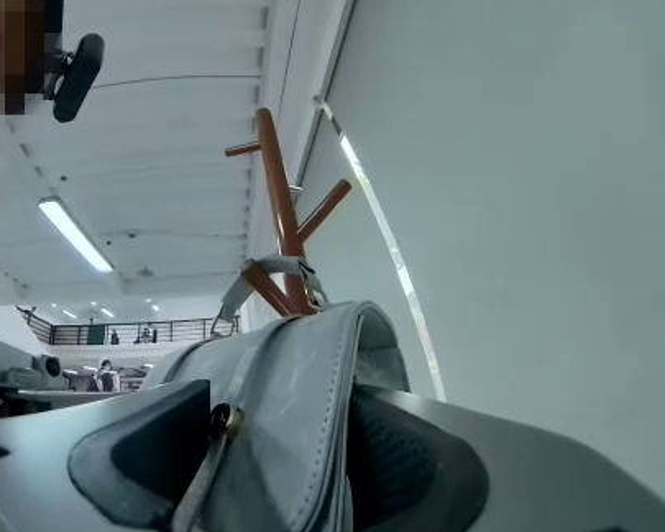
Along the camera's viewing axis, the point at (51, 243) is 1.6 m out.
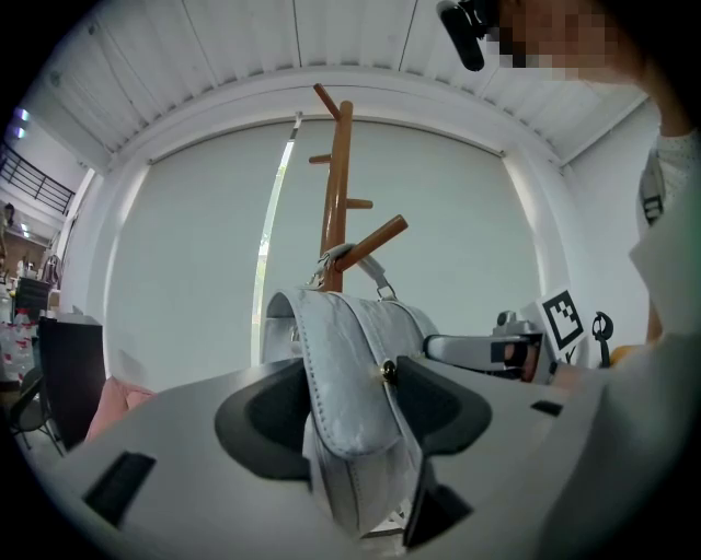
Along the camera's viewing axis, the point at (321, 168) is 0.8 m out.
